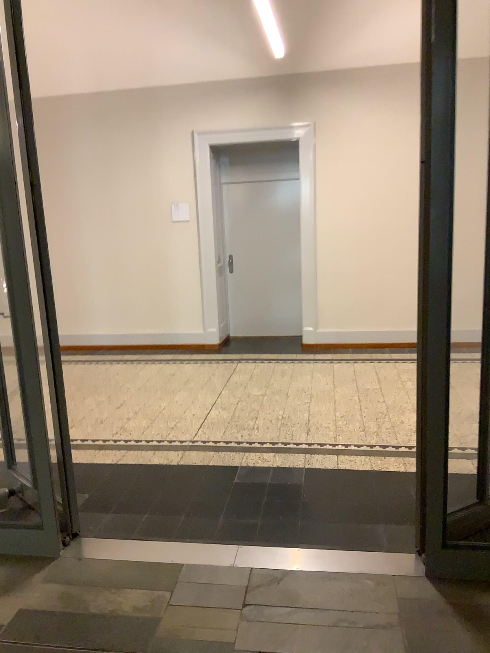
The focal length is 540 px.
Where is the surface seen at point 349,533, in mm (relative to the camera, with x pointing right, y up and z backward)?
(499, -1010, -2570)

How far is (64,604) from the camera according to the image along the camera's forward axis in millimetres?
2193

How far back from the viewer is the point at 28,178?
7.41 feet

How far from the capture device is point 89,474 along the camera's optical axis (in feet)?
10.8

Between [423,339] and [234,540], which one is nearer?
[423,339]

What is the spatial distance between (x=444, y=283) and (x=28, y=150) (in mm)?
1750

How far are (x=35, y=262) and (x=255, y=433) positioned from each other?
208cm

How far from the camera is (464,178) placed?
2.94 metres

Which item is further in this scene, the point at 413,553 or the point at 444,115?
the point at 413,553

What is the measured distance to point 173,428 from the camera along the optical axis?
3.99 meters

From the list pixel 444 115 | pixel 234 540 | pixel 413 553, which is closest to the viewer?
pixel 444 115

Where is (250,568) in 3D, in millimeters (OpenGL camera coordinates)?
(27, -1073, -2340)

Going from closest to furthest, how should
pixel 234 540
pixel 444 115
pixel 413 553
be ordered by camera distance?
pixel 444 115, pixel 413 553, pixel 234 540

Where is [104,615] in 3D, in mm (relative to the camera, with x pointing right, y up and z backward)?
(-542, -1151, -2119)

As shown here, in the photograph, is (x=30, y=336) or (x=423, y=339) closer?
(x=423, y=339)

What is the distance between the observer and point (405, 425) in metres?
3.83

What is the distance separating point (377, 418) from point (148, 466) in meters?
1.71

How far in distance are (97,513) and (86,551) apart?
325 mm

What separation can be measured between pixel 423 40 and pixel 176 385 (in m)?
3.61

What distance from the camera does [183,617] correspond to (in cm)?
208

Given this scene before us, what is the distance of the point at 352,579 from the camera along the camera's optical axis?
225 cm

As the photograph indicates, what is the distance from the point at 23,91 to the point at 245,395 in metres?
3.00

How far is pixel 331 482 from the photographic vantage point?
10.2 feet
